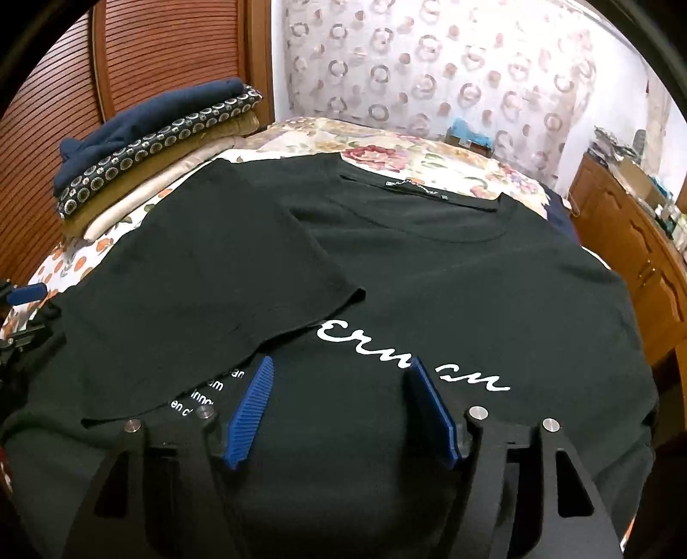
Question: From where this photo was taken, how far away is the spot at pixel [304, 125]?
Answer: 1063 mm

Question: Please tell me the depth of the spot at pixel [136, 413] as seen from the camera.
Answer: 100 mm

Question: Which sits closer to the camera, the spot at pixel [290, 121] or the spot at pixel [293, 83], in this frame?
Answer: the spot at pixel [290, 121]

Question: What's the distance from my viewpoint to the spot at pixel [486, 95]?
Answer: 1161 mm

Question: Please give distance of the spot at pixel [293, 83] from the spot at pixel [290, 121].
Answer: 900 mm

